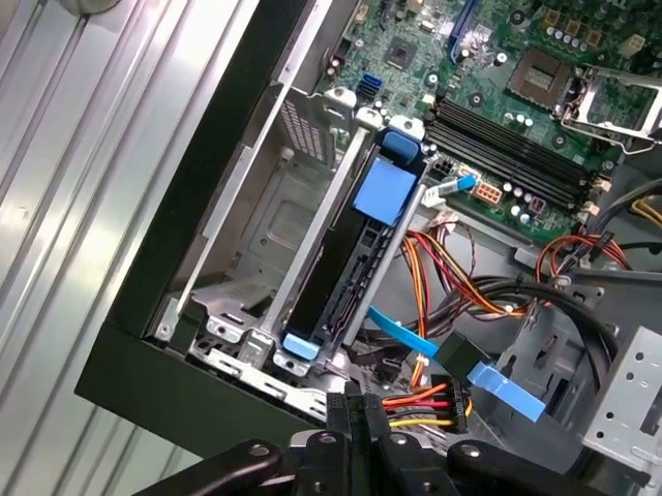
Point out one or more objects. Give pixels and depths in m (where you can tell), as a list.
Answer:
- small light-blue clip (300, 346): 0.190 m
- flat blue data cable (408, 335)
- disk (345, 273): 0.198 m
- blue plug (467, 183): 0.287 m

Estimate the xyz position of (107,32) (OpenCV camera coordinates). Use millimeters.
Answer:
(-196, -193, 354)

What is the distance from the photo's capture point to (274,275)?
0.348 metres

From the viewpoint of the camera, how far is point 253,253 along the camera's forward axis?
349 mm

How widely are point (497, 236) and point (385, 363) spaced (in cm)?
15.2

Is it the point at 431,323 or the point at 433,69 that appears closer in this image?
the point at 431,323

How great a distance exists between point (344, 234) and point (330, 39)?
19.4cm

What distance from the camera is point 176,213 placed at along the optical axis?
178mm

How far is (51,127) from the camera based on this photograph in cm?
35.4

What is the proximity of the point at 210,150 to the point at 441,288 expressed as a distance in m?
0.230

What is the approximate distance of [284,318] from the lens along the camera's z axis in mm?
200

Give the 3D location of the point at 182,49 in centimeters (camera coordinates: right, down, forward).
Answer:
(-12.9, -17.8, 35.3)

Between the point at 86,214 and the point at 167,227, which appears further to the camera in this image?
the point at 86,214

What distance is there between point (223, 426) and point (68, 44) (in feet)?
1.185

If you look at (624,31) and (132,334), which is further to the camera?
(624,31)

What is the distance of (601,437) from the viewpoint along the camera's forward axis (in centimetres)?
18.8

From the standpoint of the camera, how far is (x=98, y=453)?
1.179 ft

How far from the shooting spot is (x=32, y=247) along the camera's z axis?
356 mm
